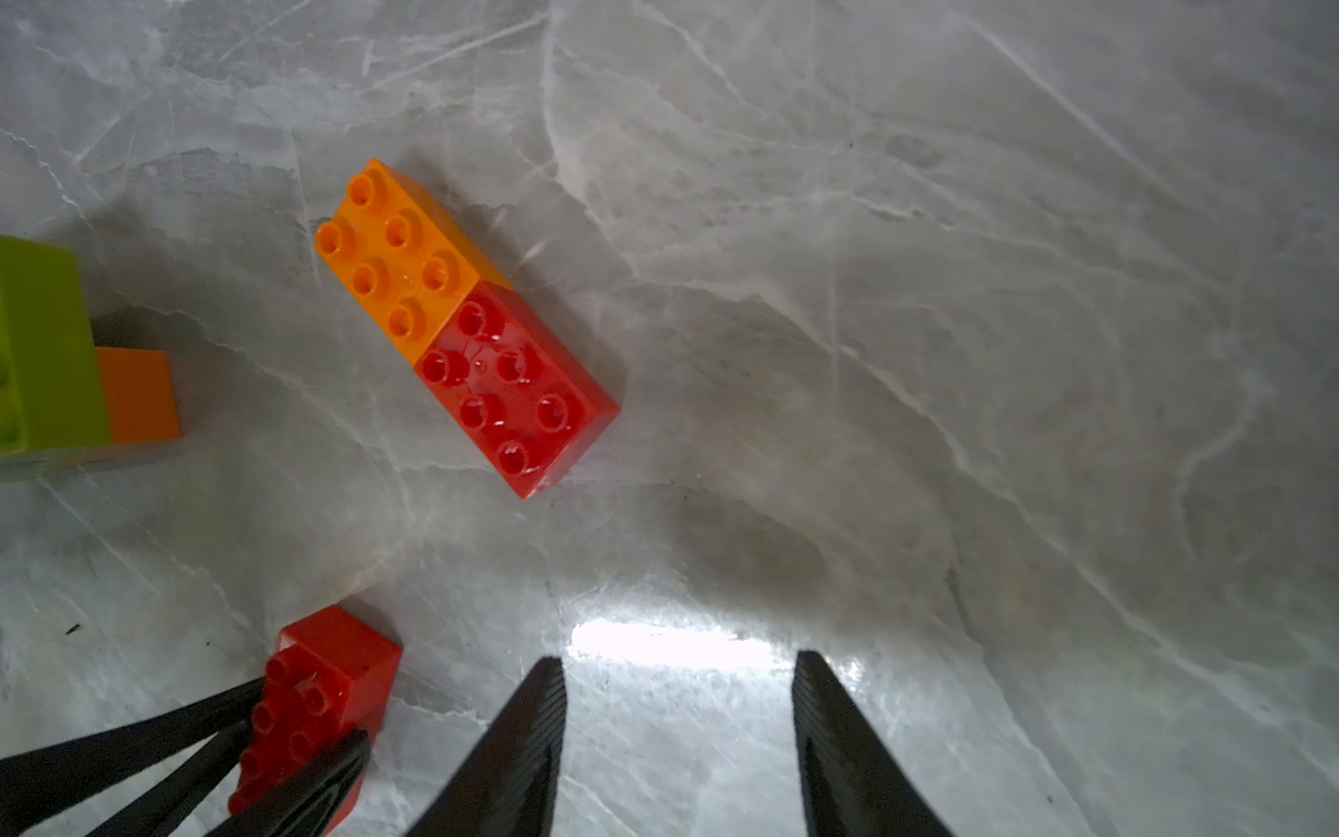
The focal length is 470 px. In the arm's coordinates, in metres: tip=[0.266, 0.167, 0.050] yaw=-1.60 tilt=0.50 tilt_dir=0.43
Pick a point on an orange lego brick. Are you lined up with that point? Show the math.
Orange lego brick: at (137, 379)
Where the gripper would land: (704, 599)
Gap right in the picture ~ -0.207 m
Gap up in the picture ~ 0.061 m
Picture right, in the arm's axes = (cos(yaw), sin(yaw)) = (cos(-1.60), sin(-1.60)) = (-0.029, -1.000)
Picture up, in the arm's axes = (-sin(yaw), cos(yaw)) = (1.000, -0.029)
Move = gap right * picture right + gap up * picture up = -0.207 * (-0.029, -1.000) + 0.061 * (1.000, -0.029) = (0.067, 0.205) m
Goal = tip + move = (0.266, 0.167) + (0.067, 0.205) = (0.333, 0.372) m
Length of the move = sqrt(0.067**2 + 0.205**2) = 0.216 m
Lined up (within 0.02 m)? 0.216 >= 0.02, so no
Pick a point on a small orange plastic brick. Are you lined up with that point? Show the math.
Small orange plastic brick: at (397, 251)
Where the gripper would land: (704, 599)
Gap right in the picture ~ -0.082 m
Gap up in the picture ~ 0.093 m
Picture right, in the arm's axes = (cos(yaw), sin(yaw)) = (cos(-1.60), sin(-1.60)) = (-0.029, -1.000)
Picture up, in the arm's axes = (-sin(yaw), cos(yaw)) = (1.000, -0.029)
Move = gap right * picture right + gap up * picture up = -0.082 * (-0.029, -1.000) + 0.093 * (1.000, -0.029) = (0.095, 0.079) m
Goal = tip + move = (0.266, 0.167) + (0.095, 0.079) = (0.361, 0.246) m
Length of the move = sqrt(0.095**2 + 0.079**2) = 0.124 m
Lined up (within 0.02 m)? 0.124 >= 0.02, so no
